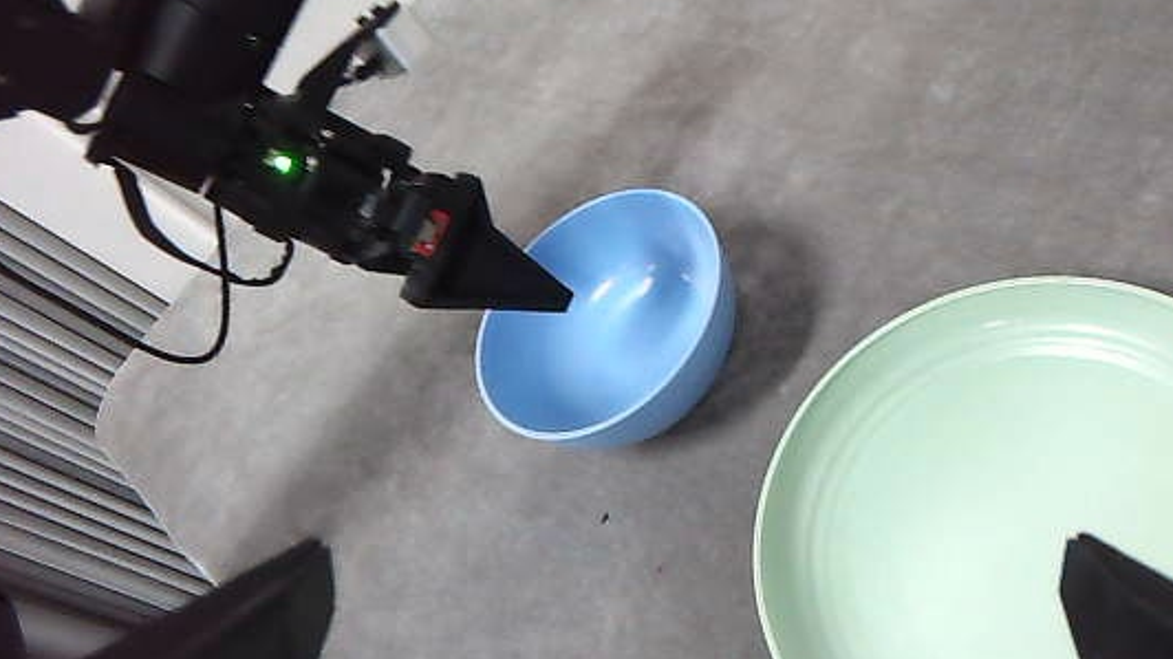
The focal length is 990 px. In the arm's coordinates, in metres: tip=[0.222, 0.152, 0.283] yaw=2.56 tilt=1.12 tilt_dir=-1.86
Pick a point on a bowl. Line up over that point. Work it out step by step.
Bowl: pixel (616, 318)
Going straight down, the gripper lands: below the image
Gap right in the image ≈ -0.184 m
Gap up in the image ≈ 0.275 m
Image right, in the arm's axes = (cos(yaw), sin(yaw)) = (cos(2.56), sin(2.56)) = (-0.836, 0.549)
Image up, in the arm's axes = (-sin(yaw), cos(yaw)) = (-0.549, -0.836)
Move = gap right · image right + gap up · image up = -0.184 · (-0.836, 0.549) + 0.275 · (-0.549, -0.836) = (0.003, -0.331) m
Target = tip + move = (0.222, 0.152) + (0.003, -0.331) = (0.225, -0.179) m
Distance to move = √(0.003² + (-0.331)²) = 0.331 m
Lined up already (within 0.02 m)? 0.331 ≥ 0.02, so no
